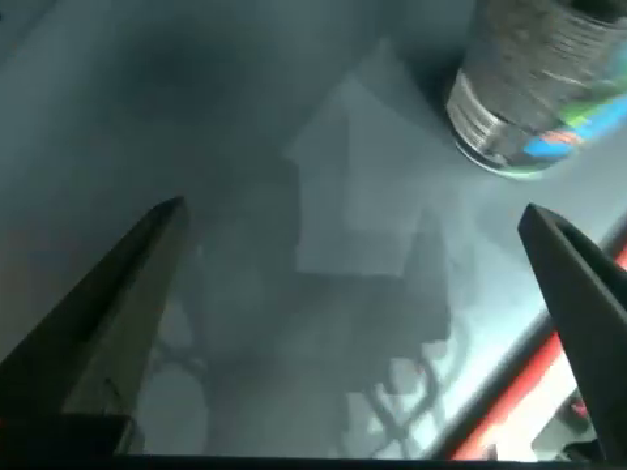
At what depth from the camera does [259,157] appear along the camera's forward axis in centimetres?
20.5

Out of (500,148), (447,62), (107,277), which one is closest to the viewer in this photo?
(107,277)

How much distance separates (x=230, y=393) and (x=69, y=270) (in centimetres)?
9.8

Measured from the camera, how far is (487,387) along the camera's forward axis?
0.18m

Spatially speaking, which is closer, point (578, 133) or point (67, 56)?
point (578, 133)

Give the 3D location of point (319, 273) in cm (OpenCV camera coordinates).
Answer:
(0.3, 1.7, 19.4)

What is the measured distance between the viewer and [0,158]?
21.7 cm

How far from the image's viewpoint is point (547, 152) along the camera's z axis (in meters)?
0.16

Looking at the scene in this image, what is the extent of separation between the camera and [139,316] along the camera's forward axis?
0.10 metres

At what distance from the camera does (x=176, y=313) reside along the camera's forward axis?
19.7 cm

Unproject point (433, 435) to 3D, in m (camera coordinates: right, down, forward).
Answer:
(0.051, 0.086, 0.180)

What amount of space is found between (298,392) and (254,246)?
6.9 cm

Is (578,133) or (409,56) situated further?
(409,56)

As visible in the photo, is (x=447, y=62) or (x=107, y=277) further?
(x=447, y=62)

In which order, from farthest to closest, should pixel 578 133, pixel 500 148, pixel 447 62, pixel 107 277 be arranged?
1. pixel 447 62
2. pixel 500 148
3. pixel 578 133
4. pixel 107 277

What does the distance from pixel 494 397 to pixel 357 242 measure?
9.0 cm

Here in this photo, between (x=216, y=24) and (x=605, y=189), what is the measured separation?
0.664ft

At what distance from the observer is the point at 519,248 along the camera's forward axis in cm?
18.8

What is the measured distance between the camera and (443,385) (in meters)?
0.18

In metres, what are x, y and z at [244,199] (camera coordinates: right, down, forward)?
(-0.032, -0.017, 0.202)

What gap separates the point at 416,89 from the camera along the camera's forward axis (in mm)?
203

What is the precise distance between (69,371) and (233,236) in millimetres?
130
